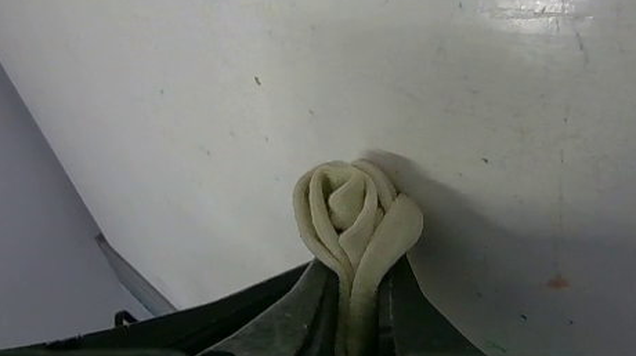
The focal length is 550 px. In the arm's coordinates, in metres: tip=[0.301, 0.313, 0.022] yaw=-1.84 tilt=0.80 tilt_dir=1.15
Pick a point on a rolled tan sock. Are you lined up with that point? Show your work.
Rolled tan sock: at (353, 214)
Spot straight below the gripper: (392, 236)
Error right in the picture ~ 0.002 m
Error up in the picture ~ 0.021 m
Picture right, in the arm's axes = (cos(yaw), sin(yaw)) = (cos(-1.84), sin(-1.84)) = (-0.266, -0.964)
Picture up, in the arm's axes = (-sin(yaw), cos(yaw)) = (0.964, -0.266)
Move = error right * picture right + error up * picture up = 0.002 * (-0.266, -0.964) + 0.021 * (0.964, -0.266) = (0.020, -0.008) m
New position = tip + move = (0.301, 0.313) + (0.020, -0.008) = (0.321, 0.305) m
Distance to move = sqrt(0.020**2 + (-0.008)**2) = 0.022 m
Lined up (within 0.02 m)? 0.022 >= 0.02, so no
